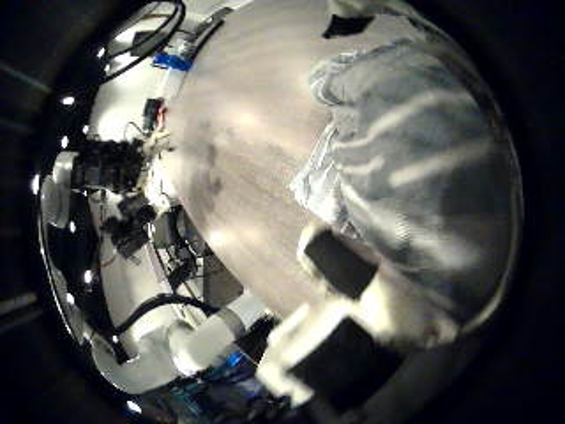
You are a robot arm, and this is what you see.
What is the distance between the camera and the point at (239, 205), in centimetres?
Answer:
about 25.7 centimetres
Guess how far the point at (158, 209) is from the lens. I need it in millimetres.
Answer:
about 164 millimetres
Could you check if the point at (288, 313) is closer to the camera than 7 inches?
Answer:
no
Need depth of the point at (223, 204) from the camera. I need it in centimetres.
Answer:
about 28.6 centimetres
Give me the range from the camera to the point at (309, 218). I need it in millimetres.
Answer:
about 182 millimetres
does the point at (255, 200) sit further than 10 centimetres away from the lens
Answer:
yes
